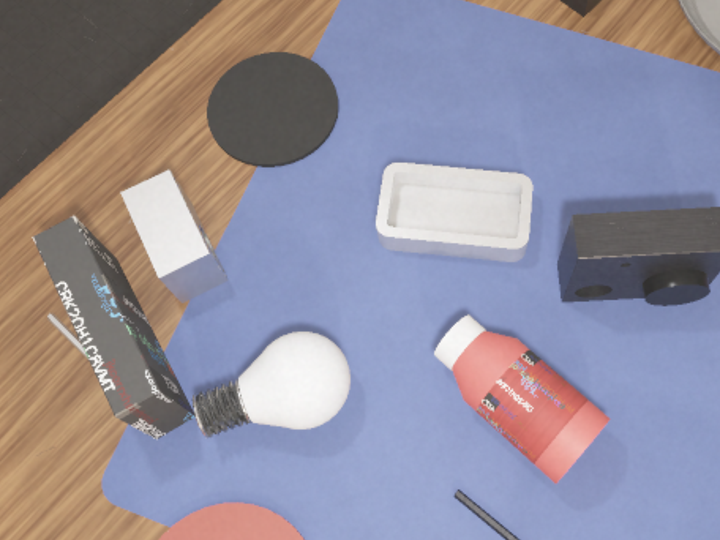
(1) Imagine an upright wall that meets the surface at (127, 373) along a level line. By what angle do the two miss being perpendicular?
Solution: around 0 deg
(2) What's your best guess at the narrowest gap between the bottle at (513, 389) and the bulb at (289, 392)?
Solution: around 48 mm
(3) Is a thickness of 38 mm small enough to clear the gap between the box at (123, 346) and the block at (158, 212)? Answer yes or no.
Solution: no
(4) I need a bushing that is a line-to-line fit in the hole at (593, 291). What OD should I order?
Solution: around 22 mm
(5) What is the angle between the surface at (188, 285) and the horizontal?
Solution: around 90 deg
